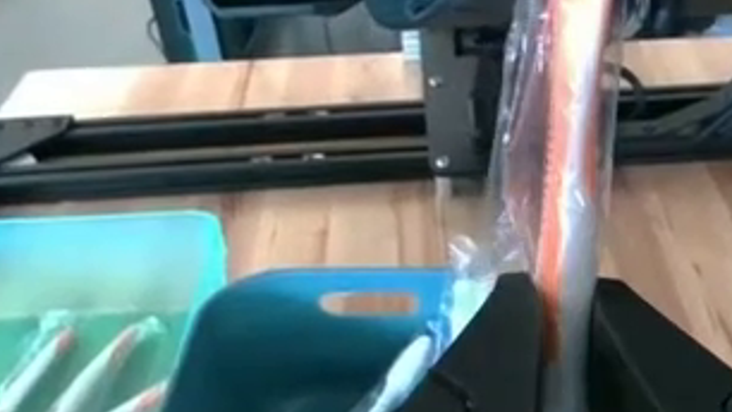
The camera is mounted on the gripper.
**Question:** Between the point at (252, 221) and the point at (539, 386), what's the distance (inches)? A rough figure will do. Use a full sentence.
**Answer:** The segment joining the point at (252, 221) and the point at (539, 386) has a length of 18 in.

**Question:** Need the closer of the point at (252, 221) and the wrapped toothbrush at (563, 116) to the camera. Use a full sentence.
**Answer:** Comparing the point at (252, 221) and the wrapped toothbrush at (563, 116), the smaller distance from the camera belongs to the wrapped toothbrush at (563, 116).

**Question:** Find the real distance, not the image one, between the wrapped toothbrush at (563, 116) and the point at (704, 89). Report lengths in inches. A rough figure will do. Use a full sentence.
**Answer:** In the real scene, the wrapped toothbrush at (563, 116) and the point at (704, 89) are separated by 21 in, point to point.

